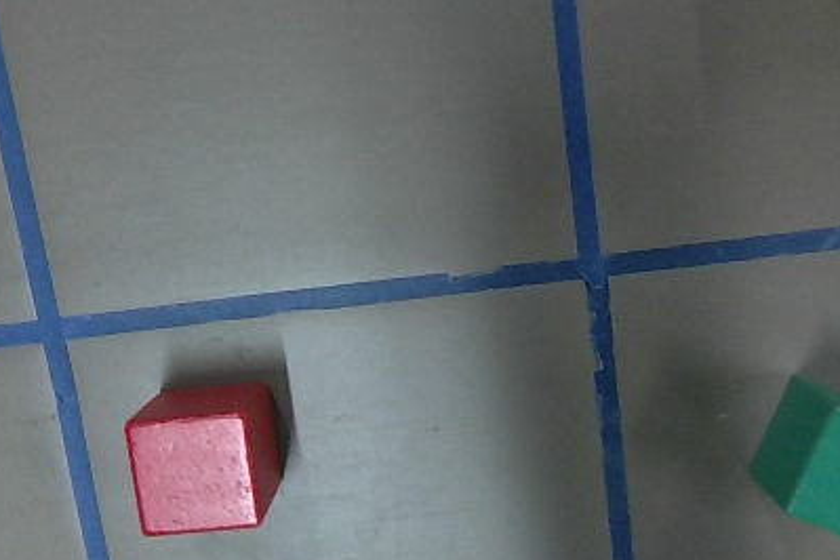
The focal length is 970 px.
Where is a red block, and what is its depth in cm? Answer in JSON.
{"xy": [205, 457], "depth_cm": 38.9}
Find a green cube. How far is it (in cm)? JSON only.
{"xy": [836, 462], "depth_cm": 39.0}
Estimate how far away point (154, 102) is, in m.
0.409
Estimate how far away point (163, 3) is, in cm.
40.1
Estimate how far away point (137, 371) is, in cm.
43.3
